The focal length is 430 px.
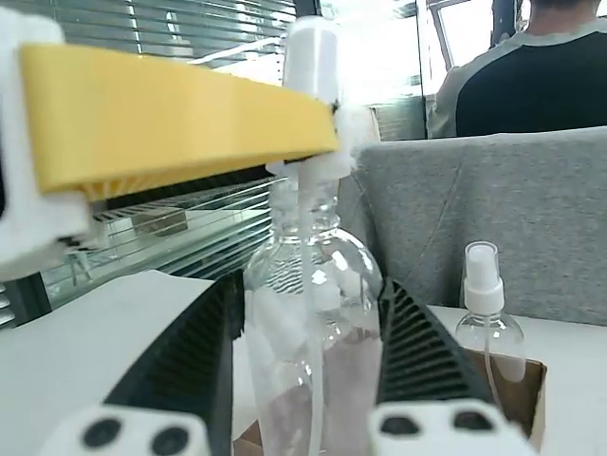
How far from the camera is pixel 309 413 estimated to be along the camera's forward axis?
13.7 centimetres

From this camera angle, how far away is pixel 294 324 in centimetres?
12.7

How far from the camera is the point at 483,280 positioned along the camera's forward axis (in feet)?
0.87

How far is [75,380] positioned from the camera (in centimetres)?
47.1

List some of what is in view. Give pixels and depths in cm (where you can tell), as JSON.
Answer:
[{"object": "capped bottle", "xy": [488, 314], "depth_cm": 27.8}, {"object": "clear bottle", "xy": [308, 314]}]

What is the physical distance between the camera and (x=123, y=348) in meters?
0.53

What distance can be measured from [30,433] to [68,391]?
6.1cm

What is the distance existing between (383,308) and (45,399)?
1.522ft

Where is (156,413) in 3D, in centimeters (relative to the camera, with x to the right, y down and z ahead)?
(-2.8, 3.3, 7.7)

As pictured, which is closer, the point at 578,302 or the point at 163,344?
the point at 163,344

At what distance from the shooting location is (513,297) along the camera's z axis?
1.670 ft

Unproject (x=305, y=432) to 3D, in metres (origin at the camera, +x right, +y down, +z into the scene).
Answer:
(-0.002, 0.066, 0.140)

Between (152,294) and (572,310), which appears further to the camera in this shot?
(152,294)

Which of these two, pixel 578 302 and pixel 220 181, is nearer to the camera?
pixel 220 181

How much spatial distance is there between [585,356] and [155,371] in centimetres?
42.6

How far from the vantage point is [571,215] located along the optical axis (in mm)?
456

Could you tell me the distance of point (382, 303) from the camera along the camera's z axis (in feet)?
0.41

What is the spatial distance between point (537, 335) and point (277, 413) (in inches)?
15.16
